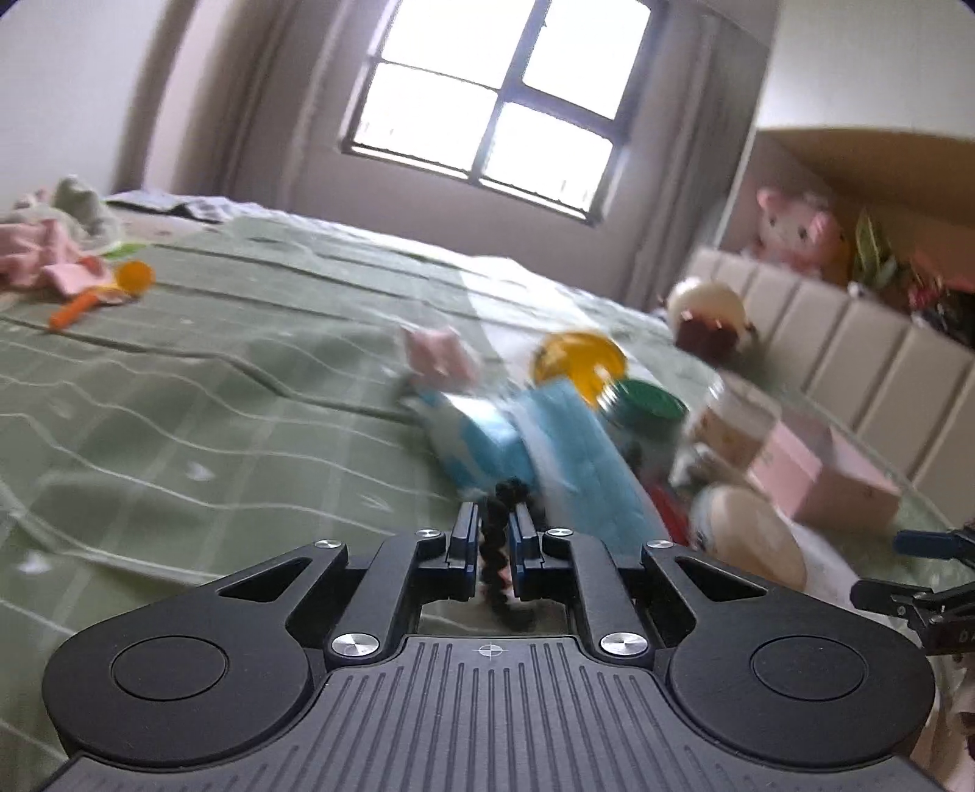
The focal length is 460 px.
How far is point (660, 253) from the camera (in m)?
2.19
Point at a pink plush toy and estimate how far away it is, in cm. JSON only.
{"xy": [800, 234], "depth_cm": 126.4}
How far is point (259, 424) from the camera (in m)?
0.26
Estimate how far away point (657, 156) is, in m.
2.09
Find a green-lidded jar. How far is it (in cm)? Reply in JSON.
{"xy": [641, 416], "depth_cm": 31.5}
